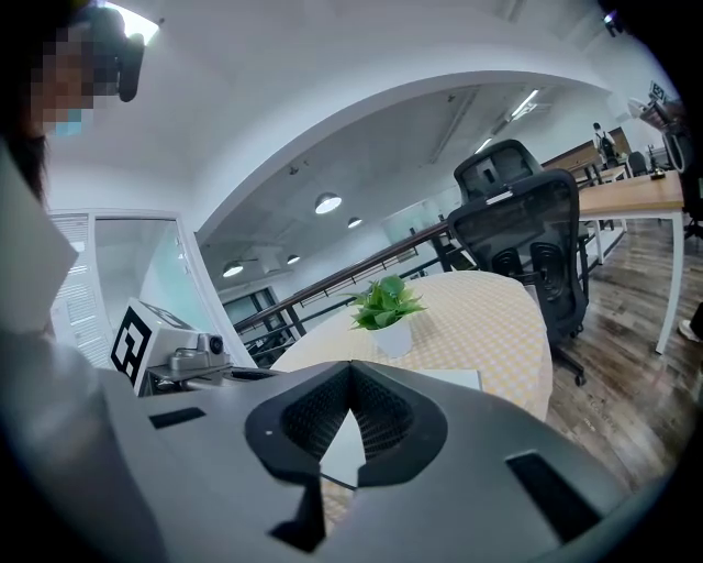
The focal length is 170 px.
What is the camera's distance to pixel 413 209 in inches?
207.24

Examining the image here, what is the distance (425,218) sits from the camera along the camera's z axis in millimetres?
5259

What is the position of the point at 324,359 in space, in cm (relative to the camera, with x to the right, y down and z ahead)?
(-8.7, 26.8, 52.8)

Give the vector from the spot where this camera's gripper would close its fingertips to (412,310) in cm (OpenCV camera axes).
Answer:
(13.9, 1.2, 22.9)

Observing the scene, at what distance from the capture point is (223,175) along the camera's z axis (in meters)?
1.209

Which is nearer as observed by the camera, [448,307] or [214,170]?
[448,307]

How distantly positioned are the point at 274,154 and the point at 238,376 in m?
1.570

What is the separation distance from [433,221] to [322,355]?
602.0 cm

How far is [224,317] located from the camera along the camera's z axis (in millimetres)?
1395

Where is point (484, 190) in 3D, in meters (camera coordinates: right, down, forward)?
(0.437, -0.290, 0.410)

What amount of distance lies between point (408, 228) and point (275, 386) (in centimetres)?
602.6

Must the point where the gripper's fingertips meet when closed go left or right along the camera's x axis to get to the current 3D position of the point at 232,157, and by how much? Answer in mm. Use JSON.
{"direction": "left", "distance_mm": 1117}

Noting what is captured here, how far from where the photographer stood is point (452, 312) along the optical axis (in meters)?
0.423

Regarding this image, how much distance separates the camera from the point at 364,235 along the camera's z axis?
5417mm

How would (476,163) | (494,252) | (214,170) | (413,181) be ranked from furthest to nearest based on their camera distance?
(413,181), (214,170), (494,252), (476,163)

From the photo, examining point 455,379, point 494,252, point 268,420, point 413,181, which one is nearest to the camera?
point 268,420

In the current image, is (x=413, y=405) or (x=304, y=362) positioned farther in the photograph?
(x=304, y=362)

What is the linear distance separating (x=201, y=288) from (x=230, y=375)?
1.770 meters

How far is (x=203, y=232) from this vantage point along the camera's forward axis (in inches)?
56.88

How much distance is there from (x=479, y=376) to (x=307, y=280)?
18.949 ft

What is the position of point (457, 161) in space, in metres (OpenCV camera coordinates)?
(3.565, -3.961, 4.223)

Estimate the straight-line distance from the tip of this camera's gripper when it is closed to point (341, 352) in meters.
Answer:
0.462

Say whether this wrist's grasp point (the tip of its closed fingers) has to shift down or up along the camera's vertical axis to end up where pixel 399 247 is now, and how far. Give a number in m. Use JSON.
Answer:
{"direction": "up", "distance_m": 0.279}

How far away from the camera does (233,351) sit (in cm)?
134.4

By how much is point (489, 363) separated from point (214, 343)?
1.275ft

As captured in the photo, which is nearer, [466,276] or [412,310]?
[412,310]

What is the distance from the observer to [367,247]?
547.4 cm
